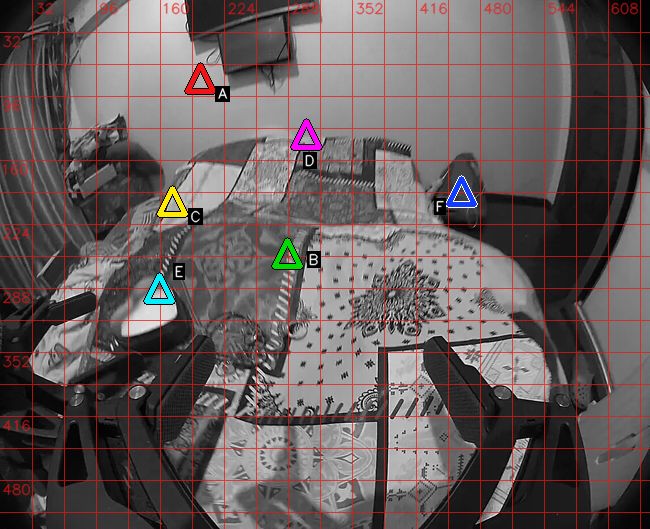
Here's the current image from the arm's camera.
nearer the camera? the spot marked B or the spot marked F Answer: the spot marked B
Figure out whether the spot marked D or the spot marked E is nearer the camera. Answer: the spot marked E
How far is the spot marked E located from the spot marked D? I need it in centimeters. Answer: 135.4 cm
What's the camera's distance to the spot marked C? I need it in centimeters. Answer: 60.7 cm
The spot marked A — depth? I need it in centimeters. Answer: 108.5 cm
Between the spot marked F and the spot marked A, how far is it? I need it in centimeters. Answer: 169.0 cm
